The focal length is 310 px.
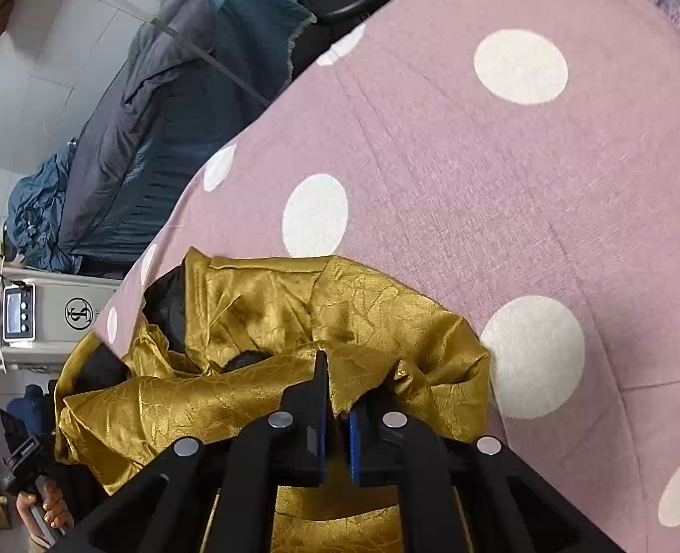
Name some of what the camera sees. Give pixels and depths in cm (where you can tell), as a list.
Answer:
- white machine (61, 312)
- pink sheet (484, 182): 15.4 cm

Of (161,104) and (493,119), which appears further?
(161,104)

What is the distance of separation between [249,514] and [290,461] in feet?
0.066

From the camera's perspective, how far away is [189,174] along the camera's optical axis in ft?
2.896

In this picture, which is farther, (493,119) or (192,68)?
(192,68)

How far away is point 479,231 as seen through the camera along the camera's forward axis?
6.12 inches

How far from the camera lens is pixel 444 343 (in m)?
0.148

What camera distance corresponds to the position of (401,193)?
183 millimetres

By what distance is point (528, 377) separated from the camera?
5.29 inches

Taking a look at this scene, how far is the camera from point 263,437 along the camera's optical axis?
0.068 meters

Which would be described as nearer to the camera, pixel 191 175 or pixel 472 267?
pixel 472 267

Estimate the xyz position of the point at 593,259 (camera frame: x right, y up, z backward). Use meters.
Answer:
(0.132, 0.009, -0.118)

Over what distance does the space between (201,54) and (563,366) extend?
0.731m

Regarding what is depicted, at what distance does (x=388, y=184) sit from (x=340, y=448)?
6.14 inches

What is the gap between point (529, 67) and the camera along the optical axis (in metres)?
0.131

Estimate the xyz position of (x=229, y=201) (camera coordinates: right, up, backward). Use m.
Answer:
(-0.112, 0.077, -0.292)

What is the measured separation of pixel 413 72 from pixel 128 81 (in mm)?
709

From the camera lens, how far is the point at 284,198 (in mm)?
242
